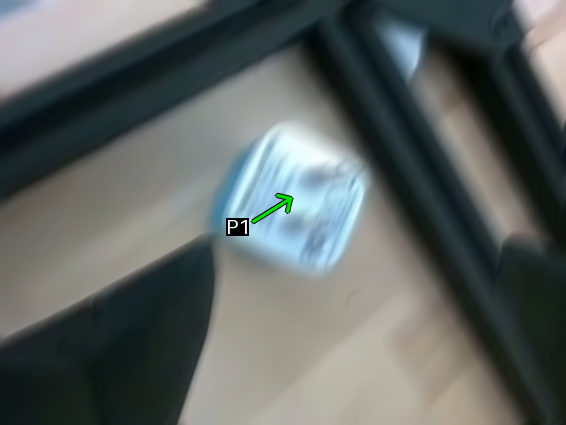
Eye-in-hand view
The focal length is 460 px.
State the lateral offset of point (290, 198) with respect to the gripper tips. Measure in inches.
0.8 inches left.

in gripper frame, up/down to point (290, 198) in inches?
0.4 inches up.

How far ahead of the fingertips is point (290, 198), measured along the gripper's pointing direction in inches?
0.5 inches.

